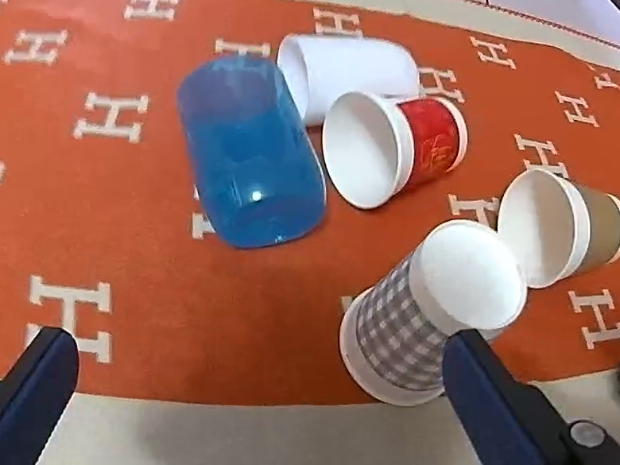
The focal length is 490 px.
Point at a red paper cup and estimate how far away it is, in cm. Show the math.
Pixel: (383, 149)
Endpoints: (395, 101), (395, 193)
Size in pixels = 193 - 101 = 92 px
Physical size ≈ 5.4 cm
Distance from the camera = focal length × physical size / size in pixels = 490 × 5.4 / 92 = 28.8 cm
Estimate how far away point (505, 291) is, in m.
0.193
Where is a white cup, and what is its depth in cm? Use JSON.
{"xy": [463, 281], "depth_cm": 19.4}
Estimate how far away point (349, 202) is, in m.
0.319
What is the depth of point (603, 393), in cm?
25.0
